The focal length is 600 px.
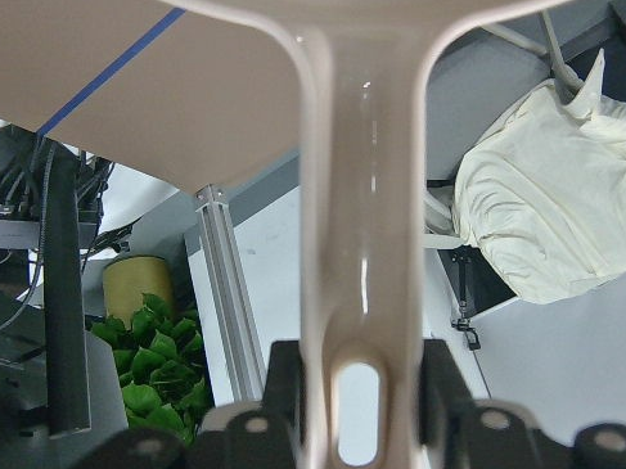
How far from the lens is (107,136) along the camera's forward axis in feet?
2.00

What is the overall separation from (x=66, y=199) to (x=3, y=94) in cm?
19.1

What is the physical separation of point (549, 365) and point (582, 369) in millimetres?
92

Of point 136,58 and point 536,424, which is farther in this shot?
point 136,58

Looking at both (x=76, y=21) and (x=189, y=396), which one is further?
(x=189, y=396)

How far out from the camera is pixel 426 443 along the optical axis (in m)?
0.14

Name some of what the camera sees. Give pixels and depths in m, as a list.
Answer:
- dustpan [360, 172]: 0.148 m

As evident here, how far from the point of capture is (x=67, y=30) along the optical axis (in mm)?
484

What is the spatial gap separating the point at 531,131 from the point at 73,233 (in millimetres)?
1194

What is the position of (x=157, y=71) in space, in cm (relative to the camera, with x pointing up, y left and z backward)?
(15.0, 14.2, -54.8)

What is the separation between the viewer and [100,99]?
56.1cm

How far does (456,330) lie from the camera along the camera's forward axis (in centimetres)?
188.6

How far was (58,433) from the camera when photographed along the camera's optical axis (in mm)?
589

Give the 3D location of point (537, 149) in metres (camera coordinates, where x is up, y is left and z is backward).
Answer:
(0.217, -0.575, -1.526)

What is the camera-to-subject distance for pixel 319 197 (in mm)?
147

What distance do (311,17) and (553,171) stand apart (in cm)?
151.4

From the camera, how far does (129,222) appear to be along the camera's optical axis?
2.946ft

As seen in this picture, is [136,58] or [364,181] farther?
[136,58]
